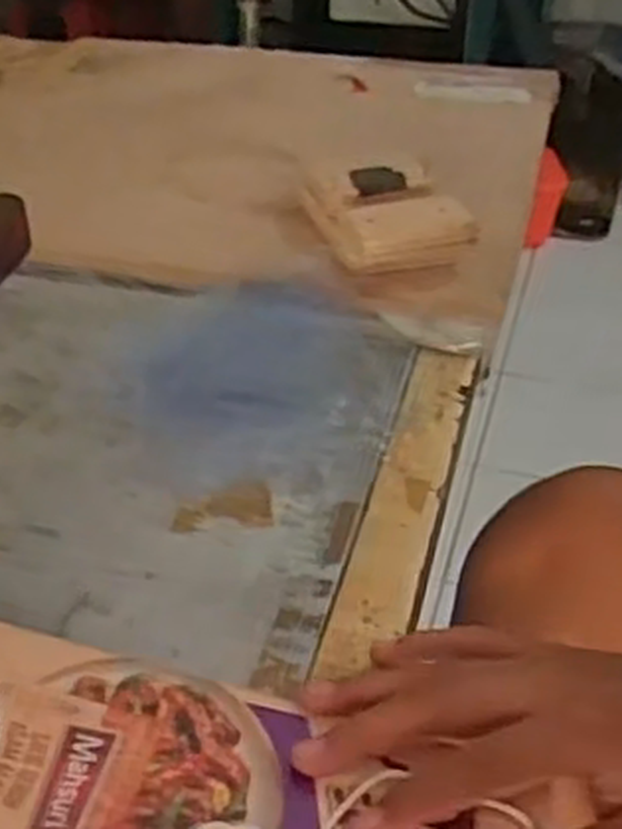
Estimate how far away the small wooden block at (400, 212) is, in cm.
75.2
